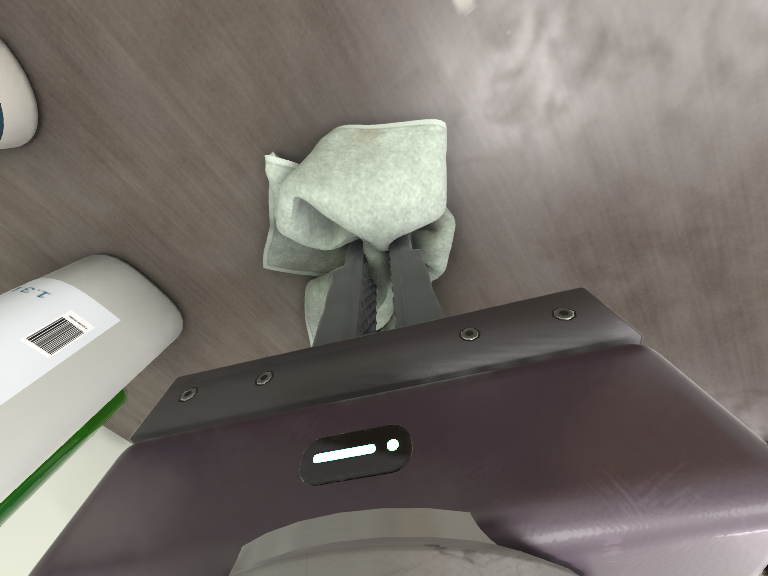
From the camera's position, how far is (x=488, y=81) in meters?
0.143

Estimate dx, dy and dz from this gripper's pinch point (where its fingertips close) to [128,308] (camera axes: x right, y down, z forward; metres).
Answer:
(-0.176, 0.036, 0.024)

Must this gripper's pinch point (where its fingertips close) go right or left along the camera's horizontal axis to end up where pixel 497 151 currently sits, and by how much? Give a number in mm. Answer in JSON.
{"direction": "right", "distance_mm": 61}

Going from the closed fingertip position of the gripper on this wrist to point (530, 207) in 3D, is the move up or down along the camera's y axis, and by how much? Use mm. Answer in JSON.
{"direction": "up", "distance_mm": 24}

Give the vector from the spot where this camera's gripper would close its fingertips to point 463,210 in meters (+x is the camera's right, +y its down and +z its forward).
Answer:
(0.048, -0.023, -0.009)

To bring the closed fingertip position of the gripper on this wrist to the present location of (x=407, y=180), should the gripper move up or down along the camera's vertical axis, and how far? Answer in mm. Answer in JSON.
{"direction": "up", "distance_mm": 28}

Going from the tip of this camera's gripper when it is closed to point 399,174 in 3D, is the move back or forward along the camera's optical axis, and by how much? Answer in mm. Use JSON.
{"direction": "back", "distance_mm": 45}

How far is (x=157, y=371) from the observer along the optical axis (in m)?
0.291

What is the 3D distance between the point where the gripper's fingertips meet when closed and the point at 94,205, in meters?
0.199

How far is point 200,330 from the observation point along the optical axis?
25.4 centimetres

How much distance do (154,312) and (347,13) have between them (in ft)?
0.741

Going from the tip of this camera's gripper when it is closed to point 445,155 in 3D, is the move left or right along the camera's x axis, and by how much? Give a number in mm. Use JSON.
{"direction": "right", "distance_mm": 31}

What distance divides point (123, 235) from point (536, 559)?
27.9 cm

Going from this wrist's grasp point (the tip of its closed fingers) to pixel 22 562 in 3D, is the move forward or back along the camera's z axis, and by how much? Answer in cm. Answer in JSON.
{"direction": "forward", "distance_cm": 9.4}

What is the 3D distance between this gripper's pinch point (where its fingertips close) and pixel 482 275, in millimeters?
68

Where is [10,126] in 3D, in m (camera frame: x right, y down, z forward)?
(-0.205, -0.089, 0.165)

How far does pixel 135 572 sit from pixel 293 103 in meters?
0.179

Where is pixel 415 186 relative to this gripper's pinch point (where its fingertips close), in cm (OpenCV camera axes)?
(1.6, -2.5, -4.4)

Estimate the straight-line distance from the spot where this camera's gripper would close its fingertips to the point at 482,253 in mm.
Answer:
63

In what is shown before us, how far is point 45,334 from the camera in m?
0.168
